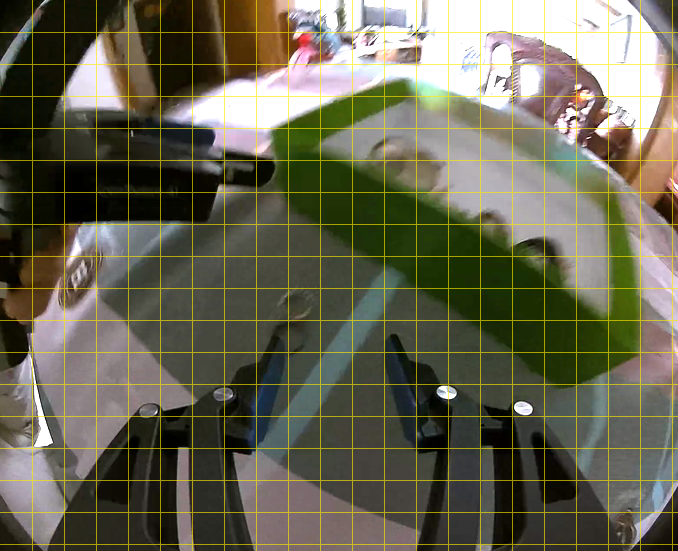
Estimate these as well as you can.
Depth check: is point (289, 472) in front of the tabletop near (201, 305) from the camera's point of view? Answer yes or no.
Yes.
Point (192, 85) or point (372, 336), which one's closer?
The nearer one is point (372, 336).
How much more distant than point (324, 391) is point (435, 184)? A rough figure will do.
About 0.06 m further away.
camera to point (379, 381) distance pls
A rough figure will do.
Point (379, 381) sits about 0.14 m away.
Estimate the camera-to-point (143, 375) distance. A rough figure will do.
It's roughly 0.14 m from the lens.
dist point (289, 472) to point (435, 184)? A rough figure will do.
My estimate is 0.23 m.
